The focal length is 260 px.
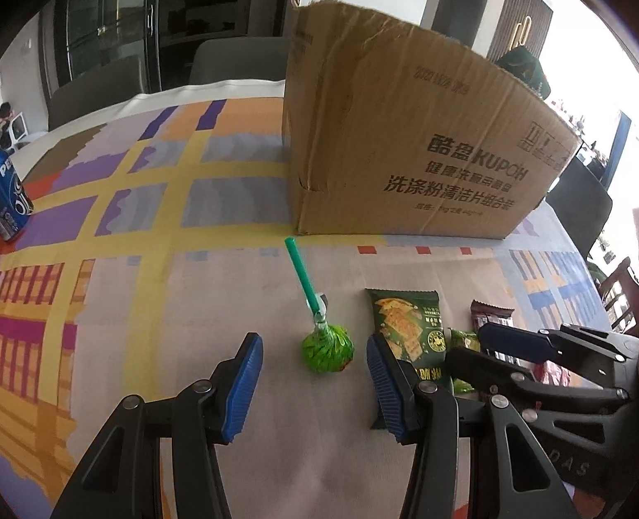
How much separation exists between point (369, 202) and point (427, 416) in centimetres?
13.0

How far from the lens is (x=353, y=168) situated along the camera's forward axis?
0.443ft

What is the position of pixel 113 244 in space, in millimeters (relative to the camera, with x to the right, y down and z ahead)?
(-161, -15, 152)

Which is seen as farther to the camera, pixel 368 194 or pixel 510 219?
pixel 510 219

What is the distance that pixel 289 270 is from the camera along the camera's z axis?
0.533 feet

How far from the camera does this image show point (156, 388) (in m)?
0.103

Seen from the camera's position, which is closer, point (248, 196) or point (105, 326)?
point (105, 326)

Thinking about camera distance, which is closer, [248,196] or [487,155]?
[487,155]

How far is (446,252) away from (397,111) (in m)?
0.132

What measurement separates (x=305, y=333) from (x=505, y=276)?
197mm

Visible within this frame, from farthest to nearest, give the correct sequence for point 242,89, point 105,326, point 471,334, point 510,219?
point 242,89 > point 510,219 > point 471,334 > point 105,326

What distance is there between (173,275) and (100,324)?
0.209 ft

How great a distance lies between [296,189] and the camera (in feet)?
0.524

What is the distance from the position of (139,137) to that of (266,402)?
0.359 meters

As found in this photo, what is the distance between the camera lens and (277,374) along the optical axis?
0.122 meters

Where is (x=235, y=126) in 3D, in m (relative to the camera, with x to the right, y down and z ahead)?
(-0.107, -0.173, 0.283)

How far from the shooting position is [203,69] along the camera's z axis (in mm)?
414

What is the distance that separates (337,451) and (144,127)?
438 mm

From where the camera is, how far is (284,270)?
162mm

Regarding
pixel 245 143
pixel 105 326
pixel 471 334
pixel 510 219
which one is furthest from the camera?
pixel 245 143

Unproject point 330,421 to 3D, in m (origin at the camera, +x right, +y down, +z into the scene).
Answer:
(0.006, 0.082, 0.111)

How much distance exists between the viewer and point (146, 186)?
195 mm

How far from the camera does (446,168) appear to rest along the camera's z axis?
0.459 ft
